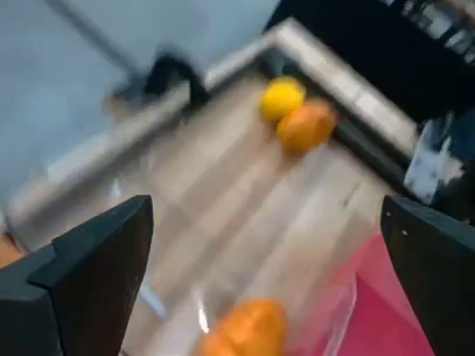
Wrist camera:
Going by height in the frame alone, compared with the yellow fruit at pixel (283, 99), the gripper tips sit lower.
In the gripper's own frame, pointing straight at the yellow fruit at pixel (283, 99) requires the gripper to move down.
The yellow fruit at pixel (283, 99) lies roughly 43.5 centimetres from the fingertips.
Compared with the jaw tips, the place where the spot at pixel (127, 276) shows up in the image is lower.
